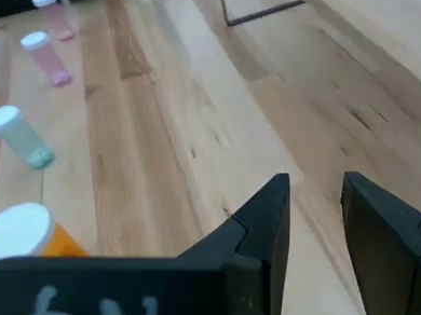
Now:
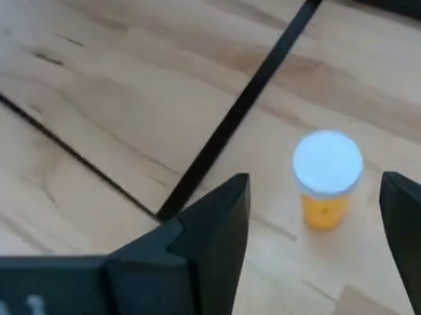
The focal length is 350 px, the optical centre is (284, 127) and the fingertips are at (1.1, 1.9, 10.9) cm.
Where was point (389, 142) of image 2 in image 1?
out of view
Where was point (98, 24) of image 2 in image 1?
[402, 110]
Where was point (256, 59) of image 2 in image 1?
out of view
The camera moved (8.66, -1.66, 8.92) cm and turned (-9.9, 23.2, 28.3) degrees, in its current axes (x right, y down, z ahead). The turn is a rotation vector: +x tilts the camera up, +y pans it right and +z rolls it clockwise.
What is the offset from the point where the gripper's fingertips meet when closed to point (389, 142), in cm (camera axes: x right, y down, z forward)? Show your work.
In image 1: out of view, so can't triangulate
Depth ~ 20.2 cm
Right of the camera = (x - centre x) * depth / focal length = (389 - 284) * 20.2 / 350 = 6.1 cm
Down from the camera = (y - centre y) * depth / focal length = (142 - 127) * 20.2 / 350 = 0.9 cm
Offset = (right, down, depth) - fingertips = (6.1, 0.9, 20.2) - (1.1, 1.9, 10.9) = (5.0, -1.0, 9.3) cm
Between the fingers? no
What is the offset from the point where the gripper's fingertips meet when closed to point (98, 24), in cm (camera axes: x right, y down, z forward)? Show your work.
In image 1: (402, 110)
Lens distortion: small
Without the rotation = (402, 110) rotated by (9.9, -23.2, -28.3) degrees = (226, 32)
Parallax in x = 226 - 98 = 128 px
Pixels from centre = 226 - 284 = -58 px
Depth = (focal length * move right - pixels from centre * move ahead) / parallax = (350 * 8.66 - (-58) * 8.92) / 128 = (3031 - (-517.36)) / 128 = 3548.36 / 128 = 27.7 cm
Right of the camera ~ -14.9 cm
Down from the camera ~ -8.2 cm
Offset = (right, down, depth) - fingertips = (-14.9, -8.2, 27.7) - (1.1, 1.9, 10.9) = (-16.0, -10.1, 16.8) cm
Between the fingers? no
